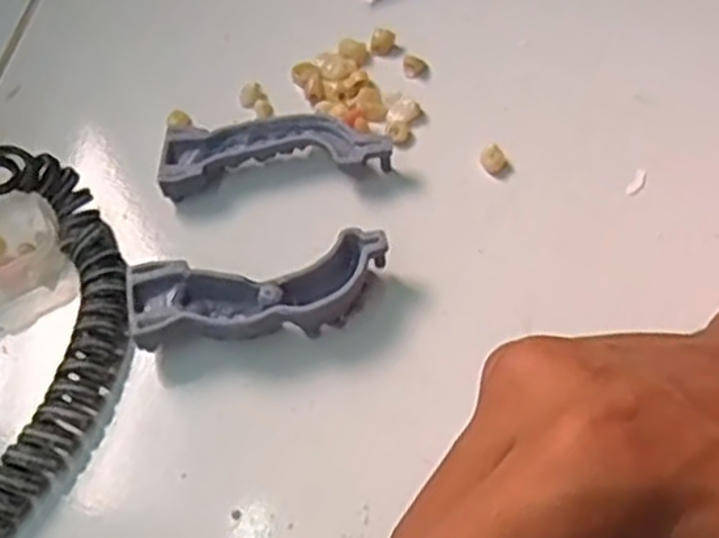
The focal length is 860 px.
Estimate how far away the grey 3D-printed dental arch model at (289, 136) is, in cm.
33.8
